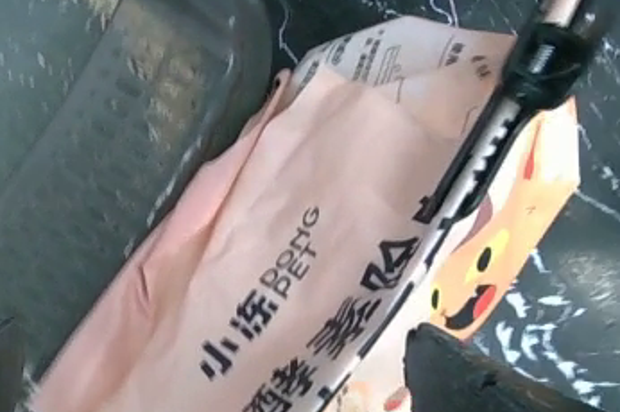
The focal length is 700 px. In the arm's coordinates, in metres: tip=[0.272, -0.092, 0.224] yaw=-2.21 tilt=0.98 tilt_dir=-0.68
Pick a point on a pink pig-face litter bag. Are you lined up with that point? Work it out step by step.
Pink pig-face litter bag: pixel (198, 389)
Spot straight below the gripper: (194, 331)
Offset right in the picture ~ 0.001 m
Offset up in the picture ~ -0.018 m
Picture right, in the arm's axes = (cos(yaw), sin(yaw)) = (cos(-2.21), sin(-2.21)) = (-0.597, -0.803)
Picture up, in the arm's axes = (-sin(yaw), cos(yaw)) = (0.803, -0.597)
Move = offset right * picture right + offset up * picture up = 0.001 * (-0.597, -0.803) + (-0.018) * (0.803, -0.597) = (-0.015, 0.010) m
Target = tip + move = (0.272, -0.092) + (-0.015, 0.010) = (0.257, -0.082) m
Length of the move = sqrt((-0.015)**2 + 0.010**2) = 0.018 m
Lined up (within 0.02 m)? 0.018 < 0.02, so yes
